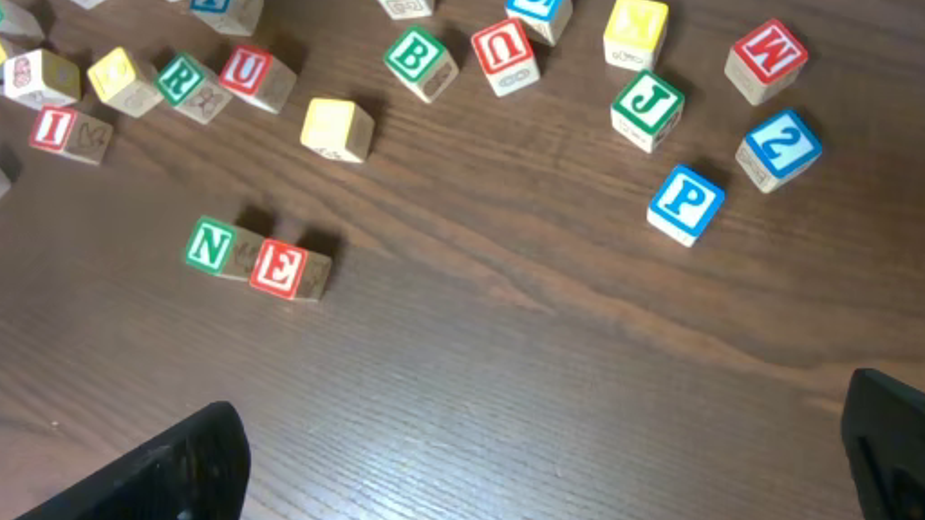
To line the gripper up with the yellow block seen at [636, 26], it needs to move 6.1 cm right.
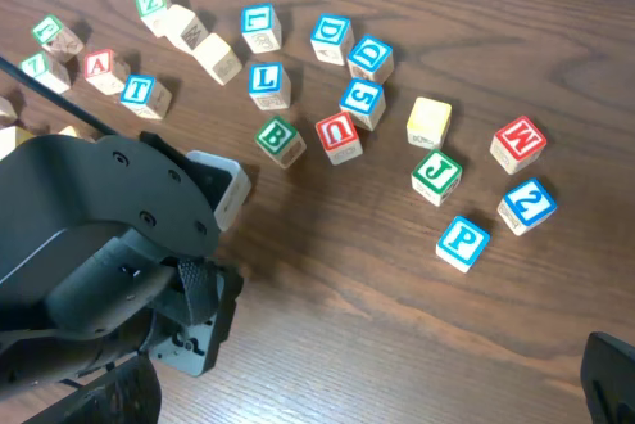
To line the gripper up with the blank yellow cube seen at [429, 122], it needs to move 5.7 cm right.
